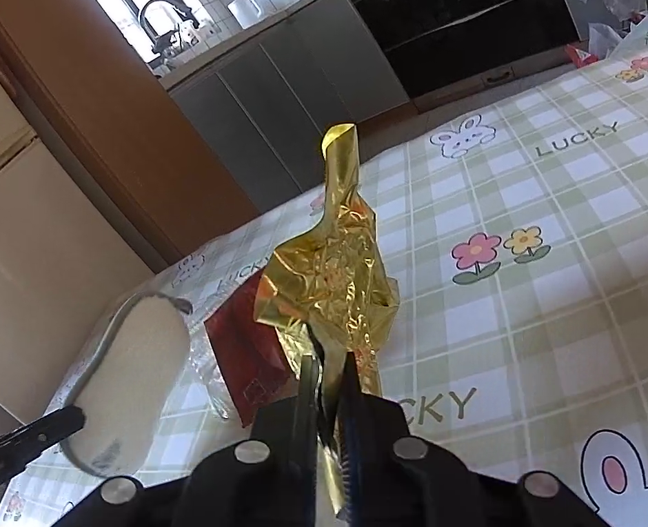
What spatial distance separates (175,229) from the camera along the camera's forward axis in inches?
38.51

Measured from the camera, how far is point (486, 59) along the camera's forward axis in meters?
1.726

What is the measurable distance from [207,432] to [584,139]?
1.441ft

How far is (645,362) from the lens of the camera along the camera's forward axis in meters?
0.174

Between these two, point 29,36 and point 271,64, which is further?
point 271,64

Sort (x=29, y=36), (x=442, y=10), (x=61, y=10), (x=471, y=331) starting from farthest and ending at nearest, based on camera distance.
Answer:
1. (x=442, y=10)
2. (x=61, y=10)
3. (x=29, y=36)
4. (x=471, y=331)

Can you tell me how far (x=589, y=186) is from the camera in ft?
0.963

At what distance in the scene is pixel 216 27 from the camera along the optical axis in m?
2.327

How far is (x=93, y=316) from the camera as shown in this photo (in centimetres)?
80.1

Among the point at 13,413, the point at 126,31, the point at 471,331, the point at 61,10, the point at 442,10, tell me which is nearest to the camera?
the point at 471,331

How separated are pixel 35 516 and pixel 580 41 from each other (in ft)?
7.580

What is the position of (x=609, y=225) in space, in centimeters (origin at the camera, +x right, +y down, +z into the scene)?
(20.5, -2.7, 25.3)

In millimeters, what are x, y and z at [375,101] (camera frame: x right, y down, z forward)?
(262, -829, 2050)

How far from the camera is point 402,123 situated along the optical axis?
202.1cm

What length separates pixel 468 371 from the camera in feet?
0.800

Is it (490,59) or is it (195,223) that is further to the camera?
(490,59)

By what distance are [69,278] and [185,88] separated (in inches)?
28.70

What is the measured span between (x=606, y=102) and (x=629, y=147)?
10.4cm

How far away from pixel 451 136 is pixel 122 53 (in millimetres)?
886

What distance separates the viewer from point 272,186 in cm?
148.0

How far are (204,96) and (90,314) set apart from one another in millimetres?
812

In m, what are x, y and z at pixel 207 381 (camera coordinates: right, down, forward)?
(-0.114, 0.115, 0.395)

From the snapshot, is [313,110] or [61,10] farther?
[313,110]
